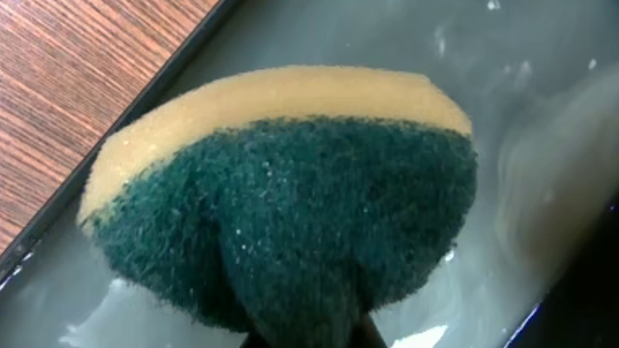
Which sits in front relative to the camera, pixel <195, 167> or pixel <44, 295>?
pixel <195, 167>
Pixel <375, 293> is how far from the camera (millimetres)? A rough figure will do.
79
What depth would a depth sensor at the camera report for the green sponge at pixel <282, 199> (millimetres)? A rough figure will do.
72
